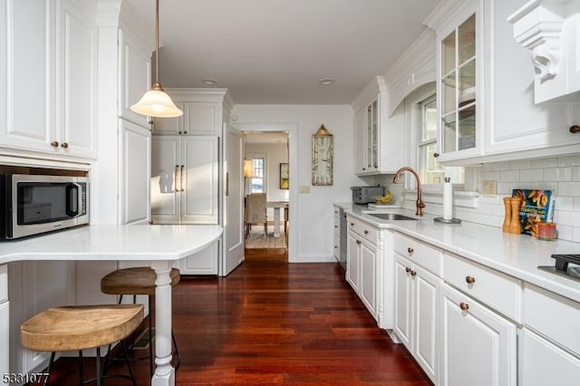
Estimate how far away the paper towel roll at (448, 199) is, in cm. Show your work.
Edge pixels: (448, 176), (448, 220)
Actual size ≈ 32.2 cm
Size in the image = 220 - 176 = 44 px
Focal length ≈ 300 px
Depth = focal length * actual size / size in the image = 300 * 32.2 / 44 = 219.5 cm
